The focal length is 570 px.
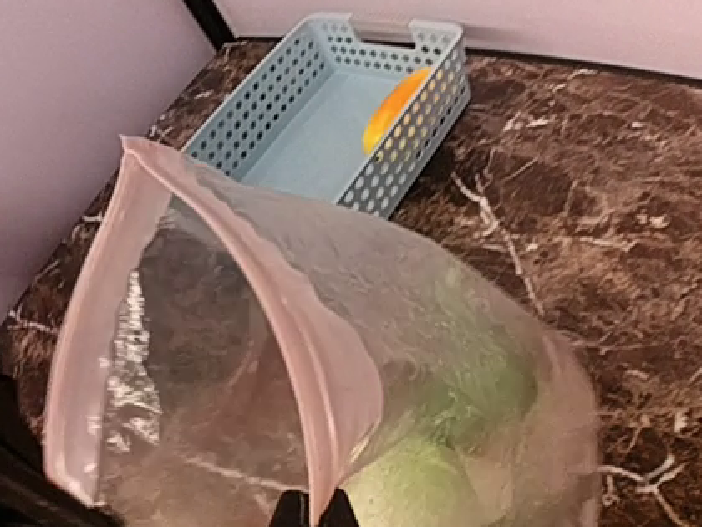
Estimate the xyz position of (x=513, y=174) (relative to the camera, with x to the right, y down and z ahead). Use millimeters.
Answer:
(147, -78, 496)

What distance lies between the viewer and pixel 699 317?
0.367 m

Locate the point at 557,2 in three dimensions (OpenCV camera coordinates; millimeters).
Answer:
(216, -262, 518)

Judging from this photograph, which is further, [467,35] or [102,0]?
[102,0]

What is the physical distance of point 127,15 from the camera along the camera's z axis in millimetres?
725

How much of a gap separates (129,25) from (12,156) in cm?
25.7

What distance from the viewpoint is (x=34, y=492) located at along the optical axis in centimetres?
13.5

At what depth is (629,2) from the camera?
1.547 feet

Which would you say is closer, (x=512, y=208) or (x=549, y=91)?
(x=512, y=208)

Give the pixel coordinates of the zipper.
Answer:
(244, 230)

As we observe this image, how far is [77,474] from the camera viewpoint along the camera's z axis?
14.5 centimetres

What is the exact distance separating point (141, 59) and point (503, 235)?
59.6cm

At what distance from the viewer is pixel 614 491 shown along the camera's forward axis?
1.077 ft

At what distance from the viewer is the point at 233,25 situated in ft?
2.730

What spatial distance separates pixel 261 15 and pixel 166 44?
15.4 centimetres

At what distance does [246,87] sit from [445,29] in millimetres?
217

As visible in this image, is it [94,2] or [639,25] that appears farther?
[94,2]

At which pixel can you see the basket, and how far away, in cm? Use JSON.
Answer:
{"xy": [415, 138], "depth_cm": 49.9}

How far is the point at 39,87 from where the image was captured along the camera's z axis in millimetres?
650
